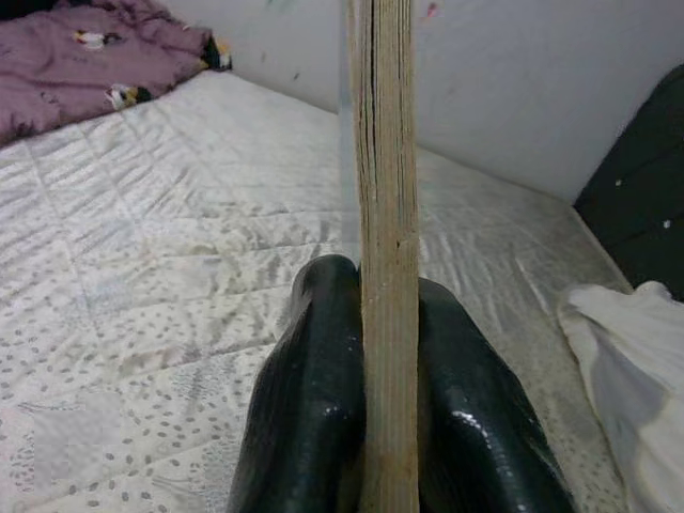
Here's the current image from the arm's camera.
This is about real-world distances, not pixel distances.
A straight line from pixel (384, 151) to pixel (159, 76) would be 1.260 m long.
In camera coordinates, pixel (112, 315) has a depth of 0.525 m.
The depth at pixel (159, 76) is 1.133 m.
In the real scene, pixel (112, 315) and pixel (164, 274) are separated by 0.101 m, point to point.
Along the camera's viewing axis, pixel (384, 151) is 0.068 m out.
